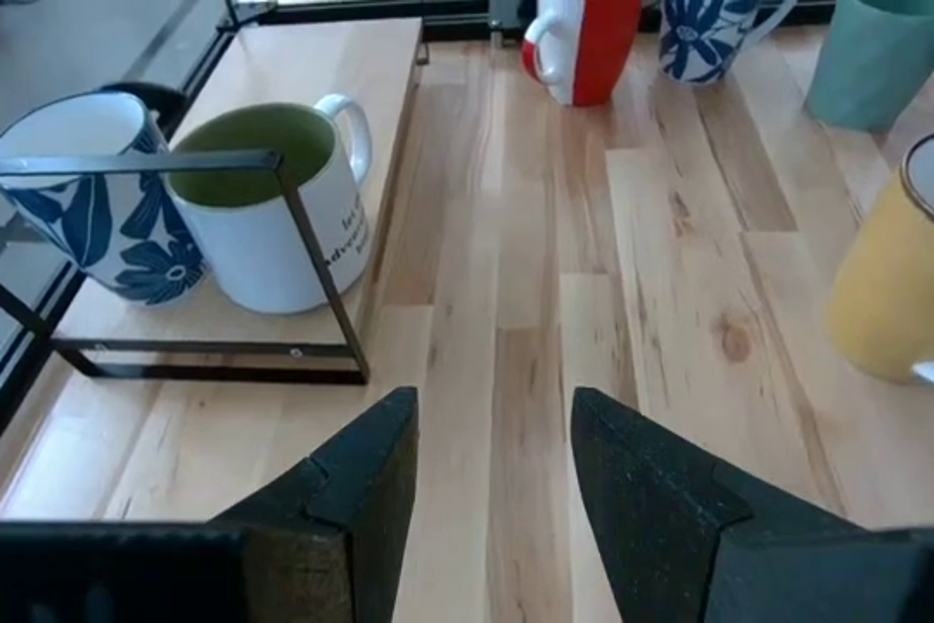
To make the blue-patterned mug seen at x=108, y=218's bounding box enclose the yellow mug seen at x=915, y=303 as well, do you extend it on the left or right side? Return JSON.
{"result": "right"}
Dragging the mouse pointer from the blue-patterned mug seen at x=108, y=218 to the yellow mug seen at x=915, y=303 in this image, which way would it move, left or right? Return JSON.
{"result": "right"}
